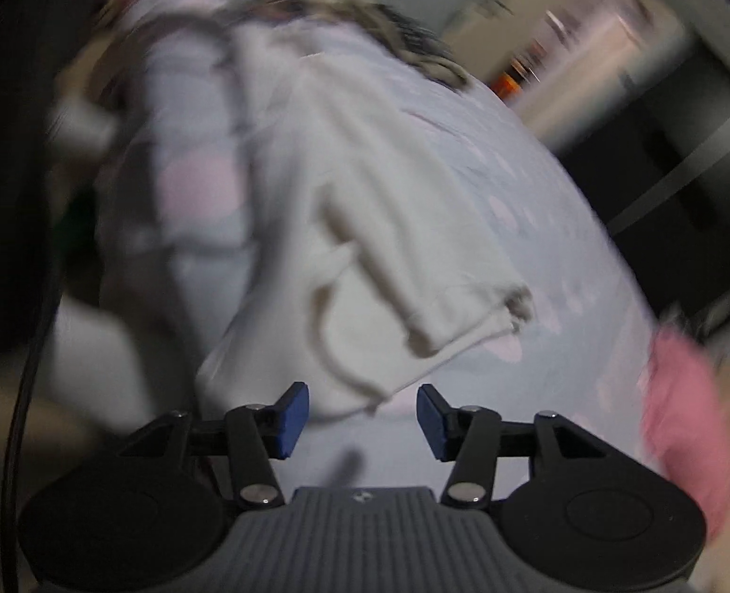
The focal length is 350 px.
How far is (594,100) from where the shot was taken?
1952mm

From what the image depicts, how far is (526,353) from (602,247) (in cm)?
114.9

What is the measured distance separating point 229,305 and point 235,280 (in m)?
0.016

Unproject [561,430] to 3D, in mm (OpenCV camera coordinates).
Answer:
(54, 36, 81)

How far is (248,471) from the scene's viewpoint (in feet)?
0.213

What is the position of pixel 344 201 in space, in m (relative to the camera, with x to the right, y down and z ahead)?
(-0.015, -0.073, 0.264)

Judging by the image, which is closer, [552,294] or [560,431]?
[560,431]

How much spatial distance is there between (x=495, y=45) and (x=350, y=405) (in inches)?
119.65

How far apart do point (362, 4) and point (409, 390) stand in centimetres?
96.3

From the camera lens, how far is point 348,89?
15.09 inches

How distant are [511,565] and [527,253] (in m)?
0.547

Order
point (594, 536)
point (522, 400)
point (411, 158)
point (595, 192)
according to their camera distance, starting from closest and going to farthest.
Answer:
point (594, 536)
point (522, 400)
point (411, 158)
point (595, 192)

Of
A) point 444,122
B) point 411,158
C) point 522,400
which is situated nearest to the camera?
point 522,400

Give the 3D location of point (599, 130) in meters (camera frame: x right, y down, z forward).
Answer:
(1.781, -1.278, 2.026)

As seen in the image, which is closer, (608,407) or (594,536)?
(594,536)

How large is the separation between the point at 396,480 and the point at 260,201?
8.24 inches

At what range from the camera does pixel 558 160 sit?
7.666ft

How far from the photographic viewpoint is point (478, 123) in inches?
31.92

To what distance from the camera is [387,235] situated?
0.271 meters

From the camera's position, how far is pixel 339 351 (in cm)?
21.8

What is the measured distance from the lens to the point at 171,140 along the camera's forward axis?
9.11 inches

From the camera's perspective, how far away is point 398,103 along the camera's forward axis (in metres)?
0.516

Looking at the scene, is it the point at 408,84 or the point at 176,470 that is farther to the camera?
the point at 408,84
